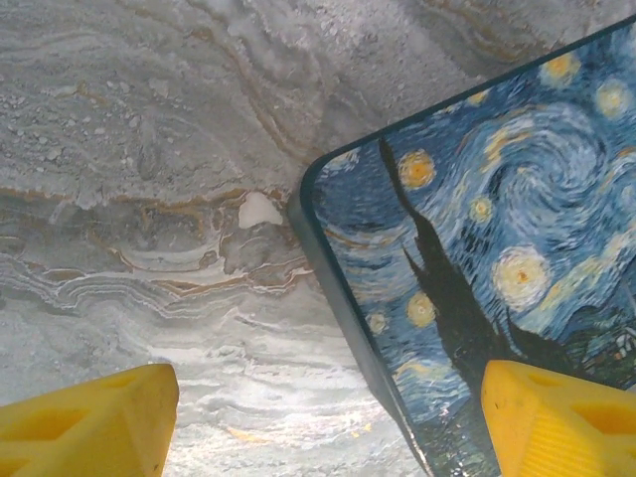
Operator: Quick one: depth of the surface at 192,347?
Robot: Somewhere near 19 cm.
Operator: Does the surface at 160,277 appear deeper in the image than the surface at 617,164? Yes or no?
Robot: Yes.
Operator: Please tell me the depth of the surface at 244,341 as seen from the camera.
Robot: Maybe 19 cm.
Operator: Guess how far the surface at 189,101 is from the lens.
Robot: The surface at 189,101 sits about 19 cm away.
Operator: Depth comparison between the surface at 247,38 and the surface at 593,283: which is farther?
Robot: The surface at 247,38 lies farther out.
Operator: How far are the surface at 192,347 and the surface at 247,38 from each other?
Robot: Around 16 cm.
